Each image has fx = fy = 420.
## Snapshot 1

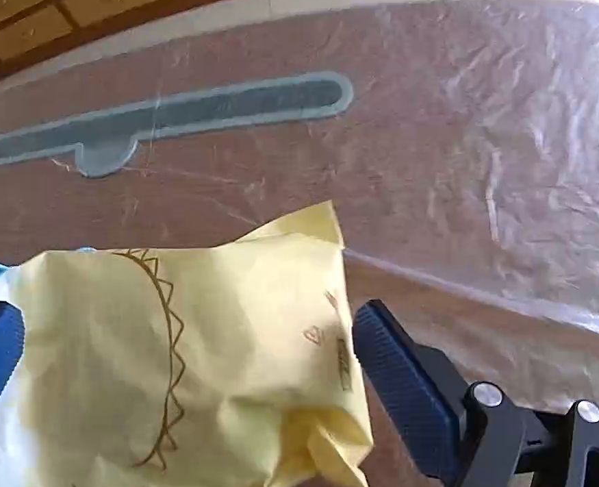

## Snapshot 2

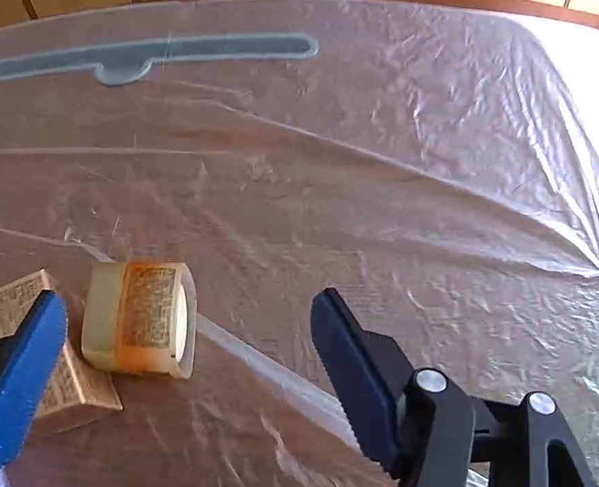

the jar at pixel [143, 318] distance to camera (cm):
14
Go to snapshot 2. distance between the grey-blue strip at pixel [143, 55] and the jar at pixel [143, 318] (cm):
21
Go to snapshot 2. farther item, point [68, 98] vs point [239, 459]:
point [68, 98]
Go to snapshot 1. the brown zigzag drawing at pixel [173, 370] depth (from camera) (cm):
10
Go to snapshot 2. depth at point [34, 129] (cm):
23
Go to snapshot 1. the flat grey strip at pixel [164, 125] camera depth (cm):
21
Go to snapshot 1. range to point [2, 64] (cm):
145
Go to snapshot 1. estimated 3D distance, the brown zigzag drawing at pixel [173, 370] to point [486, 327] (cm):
11
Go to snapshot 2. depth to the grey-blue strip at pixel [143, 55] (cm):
26
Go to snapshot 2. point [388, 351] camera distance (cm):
9
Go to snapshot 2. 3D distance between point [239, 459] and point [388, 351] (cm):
11
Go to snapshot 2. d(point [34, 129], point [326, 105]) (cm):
19
